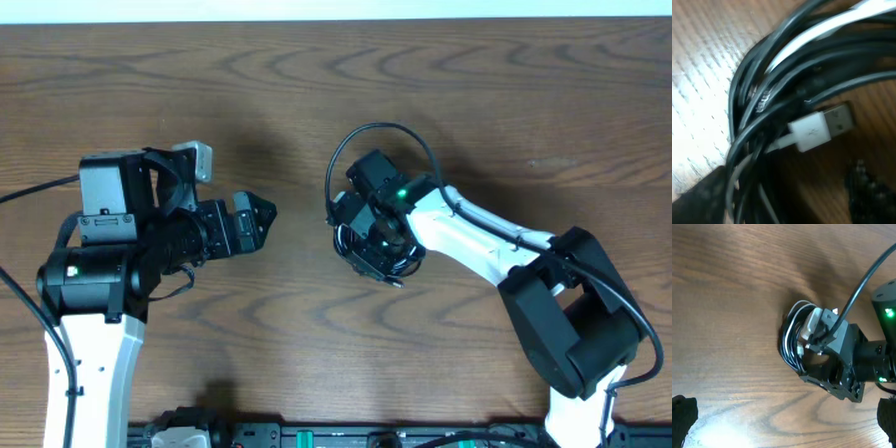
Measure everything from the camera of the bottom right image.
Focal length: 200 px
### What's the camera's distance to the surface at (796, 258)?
The distance between the lens and the surface at (796, 258) is 38.9 cm.

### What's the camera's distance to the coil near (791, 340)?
The distance between the lens and the coil near (791, 340) is 32.8 cm.

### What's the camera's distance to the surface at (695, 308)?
The distance between the lens and the surface at (695, 308) is 29.7 cm.

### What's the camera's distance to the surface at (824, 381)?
The distance between the lens and the surface at (824, 381) is 27.2 cm.

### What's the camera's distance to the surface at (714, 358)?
The distance between the lens and the surface at (714, 358) is 30.2 cm.

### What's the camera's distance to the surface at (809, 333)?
The distance between the lens and the surface at (809, 333) is 25.2 cm.

